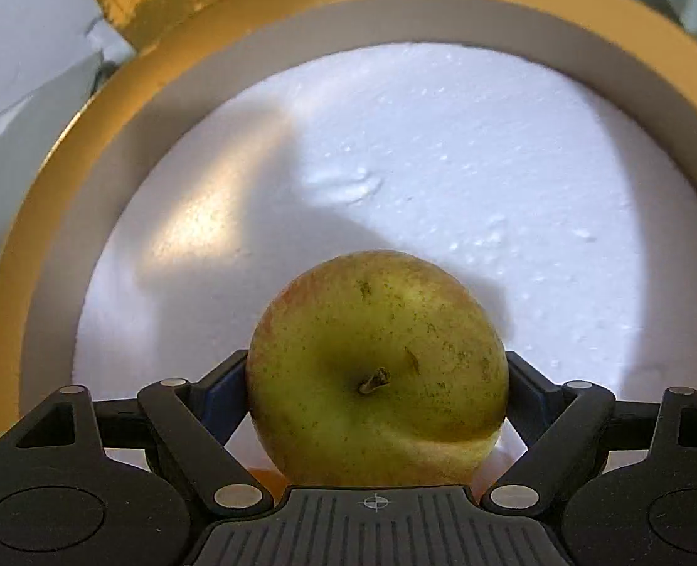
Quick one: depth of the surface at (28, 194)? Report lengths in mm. 214mm
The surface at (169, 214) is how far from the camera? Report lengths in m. 0.260m
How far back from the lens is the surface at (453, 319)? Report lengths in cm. 11.1cm
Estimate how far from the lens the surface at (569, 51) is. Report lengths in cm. 18.6cm
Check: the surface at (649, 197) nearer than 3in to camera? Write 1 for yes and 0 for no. 0
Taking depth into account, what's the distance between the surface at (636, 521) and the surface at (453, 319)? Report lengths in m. 0.069m
